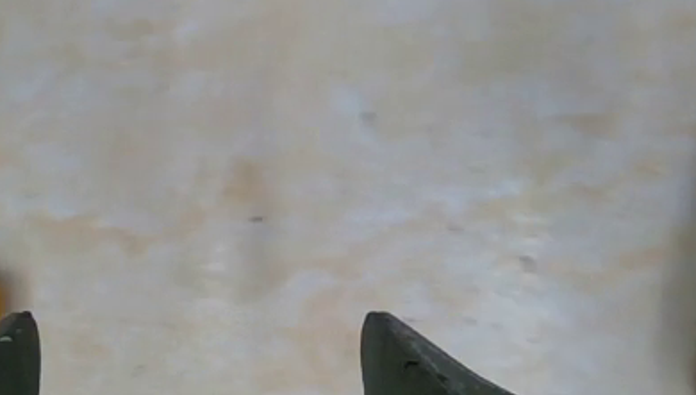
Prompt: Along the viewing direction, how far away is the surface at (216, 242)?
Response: 317 mm.

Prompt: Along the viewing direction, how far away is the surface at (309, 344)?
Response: 320 mm.

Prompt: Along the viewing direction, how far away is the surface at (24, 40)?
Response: 310 mm.

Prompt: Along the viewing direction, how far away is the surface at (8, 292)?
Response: 316 mm.

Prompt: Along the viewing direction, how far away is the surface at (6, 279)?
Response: 315 mm.

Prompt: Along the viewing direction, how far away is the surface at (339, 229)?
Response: 318 mm.

